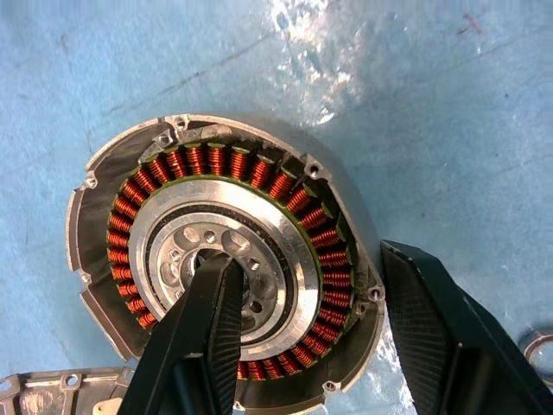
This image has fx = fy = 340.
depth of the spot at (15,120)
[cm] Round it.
15
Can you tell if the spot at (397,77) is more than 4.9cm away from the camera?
Yes
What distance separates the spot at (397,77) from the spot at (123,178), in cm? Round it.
10
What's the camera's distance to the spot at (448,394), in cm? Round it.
6
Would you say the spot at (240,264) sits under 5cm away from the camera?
No
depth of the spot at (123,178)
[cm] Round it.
11
